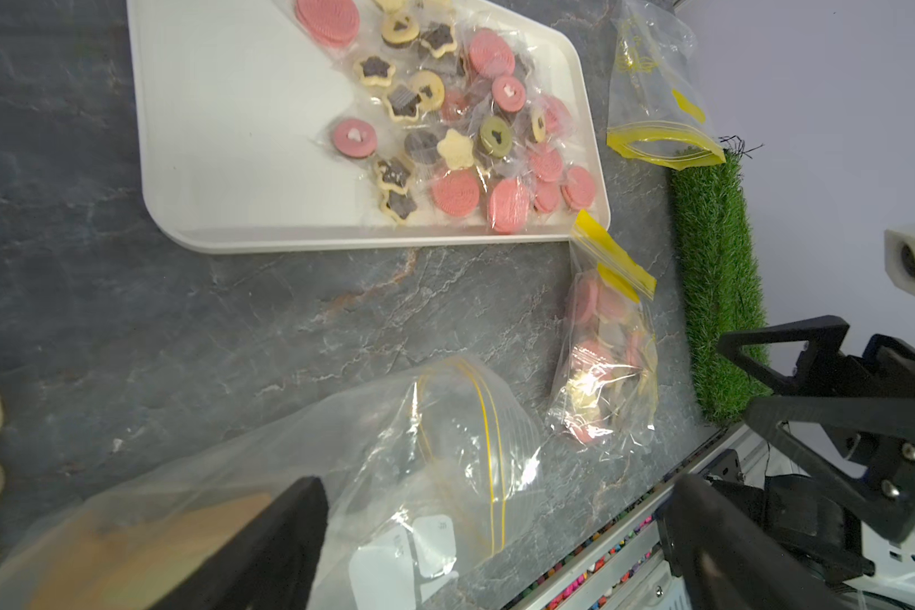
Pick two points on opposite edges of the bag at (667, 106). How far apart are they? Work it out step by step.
True span ≈ 20.6 cm
Edge pixels: (664, 165), (673, 14)
Span in pixels = √((673 − 664)² + (165 − 14)²) = 151 px
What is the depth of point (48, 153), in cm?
19.4
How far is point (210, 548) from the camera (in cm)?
16.8
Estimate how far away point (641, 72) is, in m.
0.485
